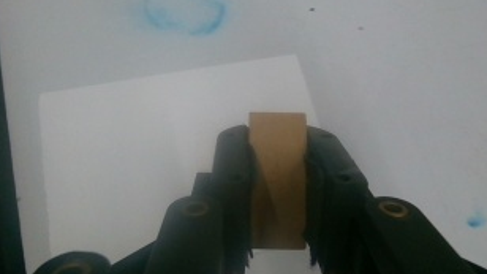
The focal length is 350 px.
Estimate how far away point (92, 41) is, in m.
0.194
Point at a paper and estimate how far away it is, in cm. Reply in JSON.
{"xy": [132, 130], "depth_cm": 18.0}
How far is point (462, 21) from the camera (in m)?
0.234
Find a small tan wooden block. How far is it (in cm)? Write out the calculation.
Position in the image: (277, 129)
Opposite edges: (278, 113), (278, 247)
Span in pixels = 247 - 113 = 134 px
True span ~ 3.7 cm
Depth = focal length * true span / span in pixels = 350 * 3.7 / 134 = 9.7 cm
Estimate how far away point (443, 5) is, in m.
0.237
